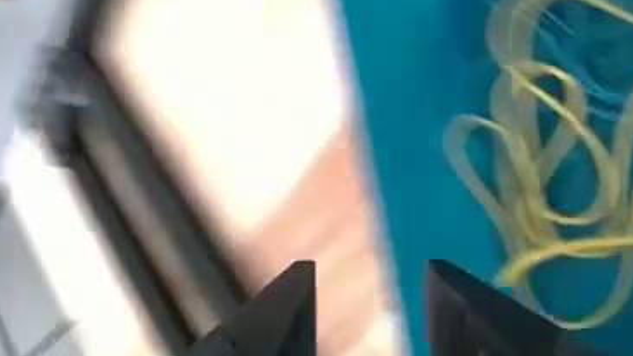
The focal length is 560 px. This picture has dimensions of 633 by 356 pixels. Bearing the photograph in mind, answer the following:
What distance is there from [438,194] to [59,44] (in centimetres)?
29.8

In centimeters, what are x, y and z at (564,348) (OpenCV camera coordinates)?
(3.1, 2.1, 6.9)

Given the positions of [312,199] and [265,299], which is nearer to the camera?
[265,299]

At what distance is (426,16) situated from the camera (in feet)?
0.707

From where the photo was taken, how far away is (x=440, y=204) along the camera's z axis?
0.625ft

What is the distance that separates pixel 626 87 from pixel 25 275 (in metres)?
2.683

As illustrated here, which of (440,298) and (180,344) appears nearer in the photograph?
(440,298)

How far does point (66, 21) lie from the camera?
37.3cm

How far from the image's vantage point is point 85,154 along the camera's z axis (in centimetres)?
37.9

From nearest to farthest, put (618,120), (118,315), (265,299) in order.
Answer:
(265,299), (618,120), (118,315)

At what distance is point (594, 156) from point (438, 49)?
6.9cm

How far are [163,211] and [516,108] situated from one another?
212 mm

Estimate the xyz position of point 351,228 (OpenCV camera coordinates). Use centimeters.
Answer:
(1.7, 2.4, 26.1)

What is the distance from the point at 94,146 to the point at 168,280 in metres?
0.106

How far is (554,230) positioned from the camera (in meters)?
0.195

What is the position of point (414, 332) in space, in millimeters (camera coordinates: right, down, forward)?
(30, 48, 172)

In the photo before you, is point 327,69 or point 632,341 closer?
point 632,341

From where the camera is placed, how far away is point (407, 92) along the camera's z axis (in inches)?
7.79

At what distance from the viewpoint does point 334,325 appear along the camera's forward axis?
0.272 meters

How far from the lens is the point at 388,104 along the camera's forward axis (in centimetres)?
18.5

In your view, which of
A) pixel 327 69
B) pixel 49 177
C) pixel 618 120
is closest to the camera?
pixel 618 120

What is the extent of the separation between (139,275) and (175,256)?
0.036 meters

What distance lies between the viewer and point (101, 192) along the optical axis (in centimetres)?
36.6
